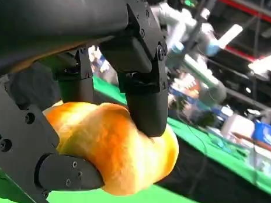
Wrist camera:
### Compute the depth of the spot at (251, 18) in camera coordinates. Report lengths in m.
roughly 4.59 metres

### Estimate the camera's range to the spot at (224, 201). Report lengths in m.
roughly 0.80 metres

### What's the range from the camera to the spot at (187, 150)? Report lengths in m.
roughly 0.80 metres

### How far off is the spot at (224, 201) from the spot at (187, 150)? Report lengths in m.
roughly 0.21 metres

